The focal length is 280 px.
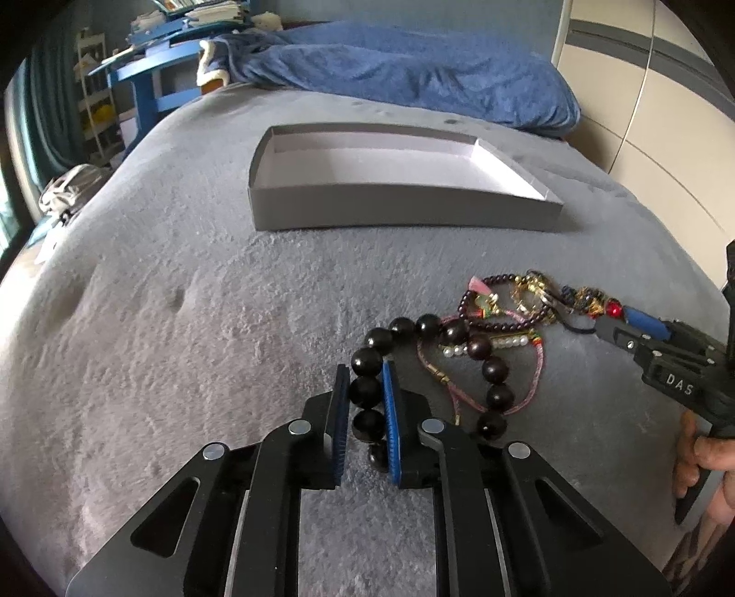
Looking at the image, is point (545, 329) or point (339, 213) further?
point (339, 213)

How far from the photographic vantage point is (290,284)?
0.16 metres

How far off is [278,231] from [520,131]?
937 mm

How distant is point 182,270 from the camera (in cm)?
16.1

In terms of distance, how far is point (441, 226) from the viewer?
0.22 meters

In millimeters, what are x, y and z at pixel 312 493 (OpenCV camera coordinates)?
(-22, 75, 92)

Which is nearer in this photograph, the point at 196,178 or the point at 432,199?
the point at 432,199

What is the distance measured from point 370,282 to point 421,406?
0.10 m

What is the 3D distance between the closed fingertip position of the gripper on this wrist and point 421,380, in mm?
26

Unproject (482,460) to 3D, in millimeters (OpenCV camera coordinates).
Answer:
(31, 43, 64)

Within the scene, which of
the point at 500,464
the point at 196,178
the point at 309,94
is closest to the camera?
the point at 500,464

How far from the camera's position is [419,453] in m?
0.07

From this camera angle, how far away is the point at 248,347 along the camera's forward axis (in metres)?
0.13

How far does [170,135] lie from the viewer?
33.0cm

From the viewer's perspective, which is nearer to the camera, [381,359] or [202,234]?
[381,359]

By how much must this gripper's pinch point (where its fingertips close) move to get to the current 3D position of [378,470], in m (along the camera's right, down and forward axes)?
(0.005, 0.033, -0.030)

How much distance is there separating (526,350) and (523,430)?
2.04 inches

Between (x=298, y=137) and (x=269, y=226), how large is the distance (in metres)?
0.18

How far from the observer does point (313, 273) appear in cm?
17.1

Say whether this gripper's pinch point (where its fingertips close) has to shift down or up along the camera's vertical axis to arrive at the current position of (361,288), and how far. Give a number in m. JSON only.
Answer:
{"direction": "up", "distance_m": 0.044}

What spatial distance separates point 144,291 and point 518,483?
214 millimetres

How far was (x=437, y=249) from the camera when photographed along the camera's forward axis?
201mm

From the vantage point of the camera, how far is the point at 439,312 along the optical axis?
0.532 feet

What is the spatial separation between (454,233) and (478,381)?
0.13 metres

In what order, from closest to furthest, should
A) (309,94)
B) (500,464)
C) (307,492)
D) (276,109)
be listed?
(500,464)
(307,492)
(276,109)
(309,94)

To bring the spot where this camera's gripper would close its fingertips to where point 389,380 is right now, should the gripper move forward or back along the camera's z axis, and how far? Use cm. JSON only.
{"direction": "back", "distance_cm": 3.1}

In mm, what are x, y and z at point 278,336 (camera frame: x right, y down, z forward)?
(-46, 17, 140)
